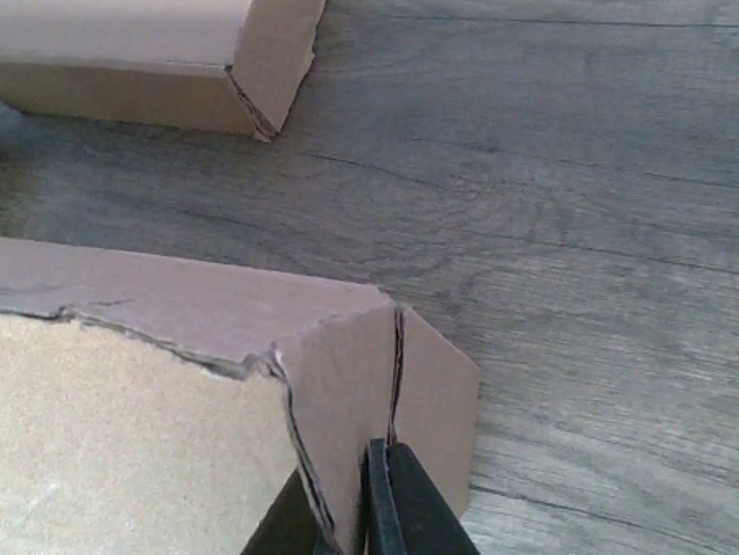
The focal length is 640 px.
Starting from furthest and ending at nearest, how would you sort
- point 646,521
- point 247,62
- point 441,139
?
point 441,139, point 247,62, point 646,521

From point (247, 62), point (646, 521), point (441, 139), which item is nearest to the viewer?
point (646, 521)

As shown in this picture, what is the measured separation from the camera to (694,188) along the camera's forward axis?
0.944ft

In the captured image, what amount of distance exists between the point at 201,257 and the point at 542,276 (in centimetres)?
17.2

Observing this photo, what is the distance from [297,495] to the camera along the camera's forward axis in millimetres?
76

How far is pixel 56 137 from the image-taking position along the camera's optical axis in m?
0.377

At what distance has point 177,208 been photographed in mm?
345

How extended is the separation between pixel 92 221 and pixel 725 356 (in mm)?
323

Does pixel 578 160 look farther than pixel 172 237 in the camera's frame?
No

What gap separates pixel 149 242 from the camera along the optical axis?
0.343 metres

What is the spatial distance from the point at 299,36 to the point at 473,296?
0.168 metres

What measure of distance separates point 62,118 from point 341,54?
0.585ft

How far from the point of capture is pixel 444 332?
296 millimetres

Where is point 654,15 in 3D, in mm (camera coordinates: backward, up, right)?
(-313, 130, 142)

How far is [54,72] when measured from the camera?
1.061ft

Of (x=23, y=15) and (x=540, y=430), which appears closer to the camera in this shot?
(x=540, y=430)

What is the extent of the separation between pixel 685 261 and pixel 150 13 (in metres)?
0.276

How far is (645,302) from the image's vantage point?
0.280m

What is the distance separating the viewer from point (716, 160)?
0.289 m

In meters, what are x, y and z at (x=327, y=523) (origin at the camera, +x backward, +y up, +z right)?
(-0.073, -0.028, -0.005)

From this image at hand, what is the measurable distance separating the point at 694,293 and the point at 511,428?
9.7 cm

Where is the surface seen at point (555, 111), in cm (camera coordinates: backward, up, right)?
(-31.1, 8.1, 9.1)

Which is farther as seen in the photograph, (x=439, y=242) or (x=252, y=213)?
(x=252, y=213)
